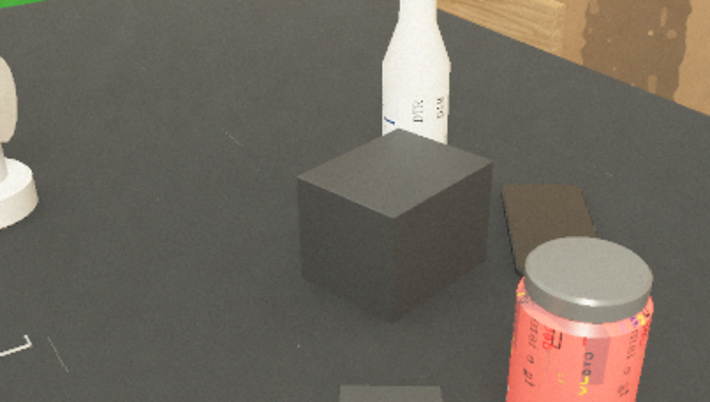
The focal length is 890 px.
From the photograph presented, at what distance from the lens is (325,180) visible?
27.14 inches

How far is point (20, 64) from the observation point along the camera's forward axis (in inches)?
47.79

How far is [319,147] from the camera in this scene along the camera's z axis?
970mm

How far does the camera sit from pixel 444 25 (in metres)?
1.340

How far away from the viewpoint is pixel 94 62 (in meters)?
1.216

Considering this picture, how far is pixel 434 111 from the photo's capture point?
79.2cm

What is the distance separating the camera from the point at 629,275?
0.470m

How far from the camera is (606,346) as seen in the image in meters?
0.459
